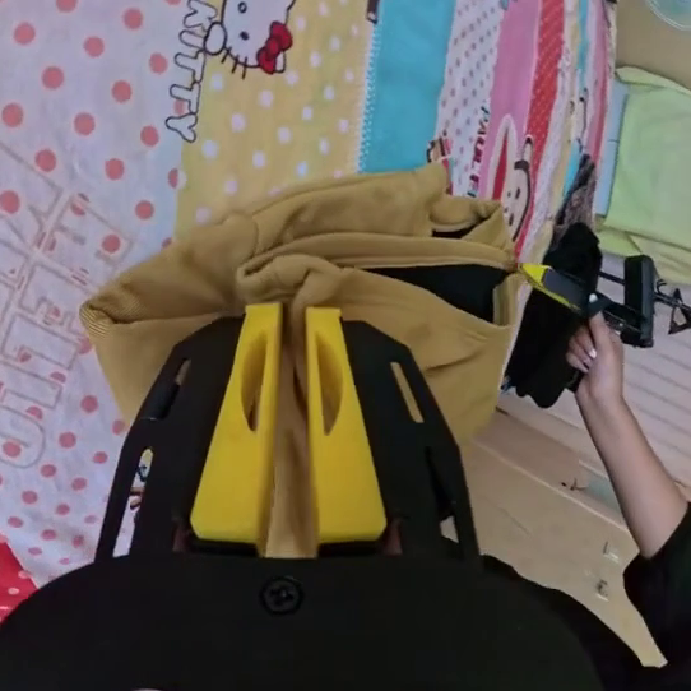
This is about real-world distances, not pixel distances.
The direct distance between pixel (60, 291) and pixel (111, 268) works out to 0.9 inches.
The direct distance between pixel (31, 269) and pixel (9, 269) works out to 0.4 inches.
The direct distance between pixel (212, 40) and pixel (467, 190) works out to 11.7 inches.
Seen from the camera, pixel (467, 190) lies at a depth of 13.6 inches.
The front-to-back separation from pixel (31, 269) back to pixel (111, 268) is 1.0 inches.
